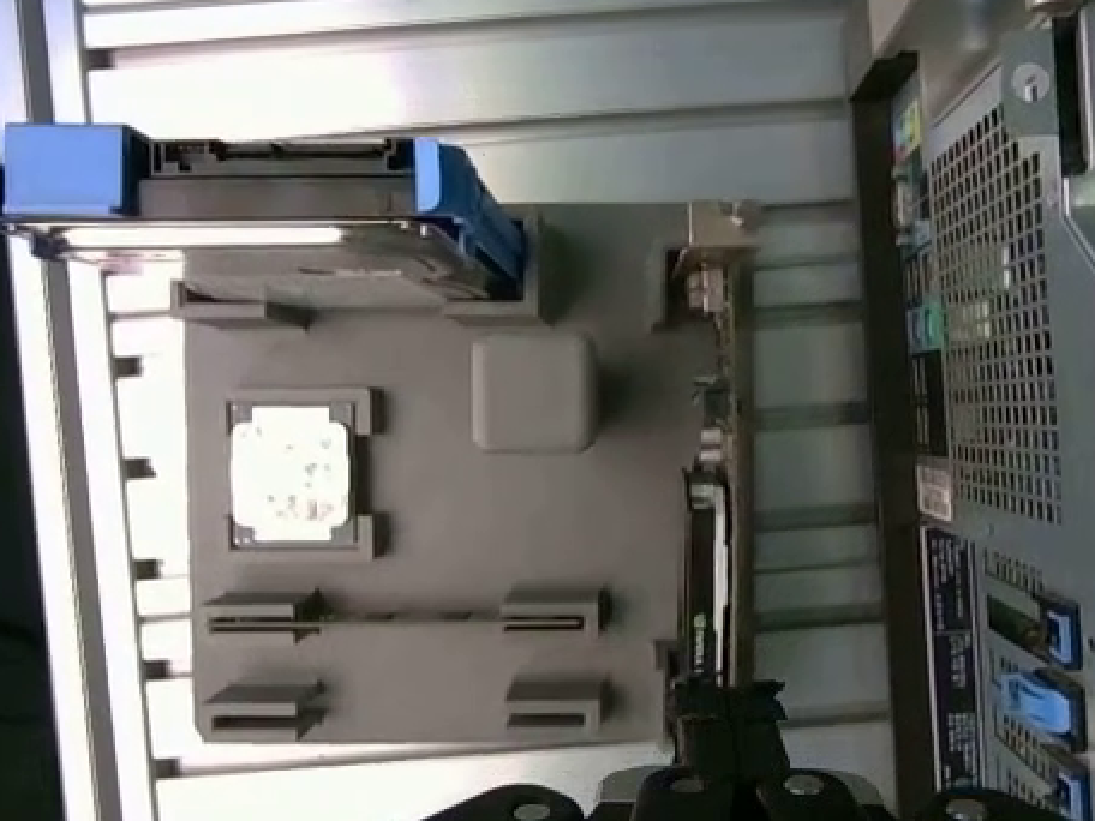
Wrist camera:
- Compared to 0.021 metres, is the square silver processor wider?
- Yes.
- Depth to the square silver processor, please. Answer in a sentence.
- The distance from the camera to the square silver processor comes out to 0.348 metres.
